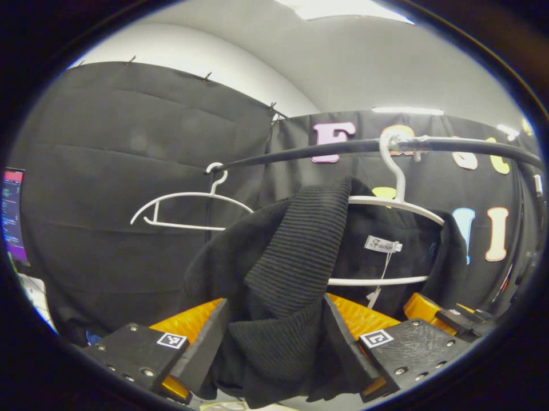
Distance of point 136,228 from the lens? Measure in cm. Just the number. 73.0
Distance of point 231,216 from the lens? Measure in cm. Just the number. 112.5
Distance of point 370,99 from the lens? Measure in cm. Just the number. 188.6
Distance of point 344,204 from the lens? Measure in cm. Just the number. 13.3
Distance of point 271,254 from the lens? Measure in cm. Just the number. 12.8
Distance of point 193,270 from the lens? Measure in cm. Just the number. 16.3
